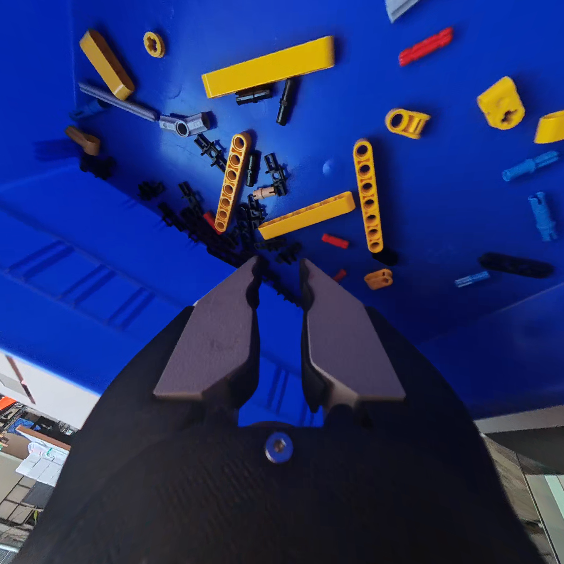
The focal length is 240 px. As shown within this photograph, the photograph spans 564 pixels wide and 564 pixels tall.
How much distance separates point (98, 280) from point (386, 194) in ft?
0.504

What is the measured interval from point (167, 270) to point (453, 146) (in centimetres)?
15.7

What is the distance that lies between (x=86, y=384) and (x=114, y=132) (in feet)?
0.430

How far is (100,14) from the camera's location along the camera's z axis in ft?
0.328

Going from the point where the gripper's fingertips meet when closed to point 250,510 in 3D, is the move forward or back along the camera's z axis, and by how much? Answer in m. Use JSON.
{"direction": "back", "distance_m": 0.111}

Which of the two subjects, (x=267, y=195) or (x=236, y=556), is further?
(x=267, y=195)

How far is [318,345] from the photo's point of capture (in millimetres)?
78

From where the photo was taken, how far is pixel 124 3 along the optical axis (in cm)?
9.6

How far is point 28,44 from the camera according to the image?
9.7 centimetres

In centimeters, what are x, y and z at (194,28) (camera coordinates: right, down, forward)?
(-3.5, -10.2, 9.6)

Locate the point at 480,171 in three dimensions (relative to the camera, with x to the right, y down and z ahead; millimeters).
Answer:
(85, -48, 102)

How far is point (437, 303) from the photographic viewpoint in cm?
15.1

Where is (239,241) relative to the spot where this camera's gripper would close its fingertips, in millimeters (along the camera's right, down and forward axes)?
(-28, -12, 5)

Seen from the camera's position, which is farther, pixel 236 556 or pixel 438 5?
pixel 438 5

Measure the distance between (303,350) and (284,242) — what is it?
85 mm

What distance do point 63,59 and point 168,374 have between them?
15.3 centimetres

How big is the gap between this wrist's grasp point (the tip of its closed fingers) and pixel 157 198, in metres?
0.089

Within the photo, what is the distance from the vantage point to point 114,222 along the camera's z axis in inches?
5.62

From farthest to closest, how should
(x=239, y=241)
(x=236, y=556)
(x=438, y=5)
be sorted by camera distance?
1. (x=239, y=241)
2. (x=438, y=5)
3. (x=236, y=556)

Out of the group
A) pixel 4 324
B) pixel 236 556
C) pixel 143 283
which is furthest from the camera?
pixel 143 283

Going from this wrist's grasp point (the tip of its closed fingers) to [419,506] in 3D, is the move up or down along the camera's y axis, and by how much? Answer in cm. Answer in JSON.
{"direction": "down", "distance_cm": 5.5}

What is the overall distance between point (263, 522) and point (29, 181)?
7.43 inches

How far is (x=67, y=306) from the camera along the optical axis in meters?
0.111

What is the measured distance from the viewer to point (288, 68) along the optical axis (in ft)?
0.298

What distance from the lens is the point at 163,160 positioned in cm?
13.5

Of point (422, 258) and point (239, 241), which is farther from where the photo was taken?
point (239, 241)

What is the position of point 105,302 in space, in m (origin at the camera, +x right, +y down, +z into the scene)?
(-0.090, 0.010, 0.120)
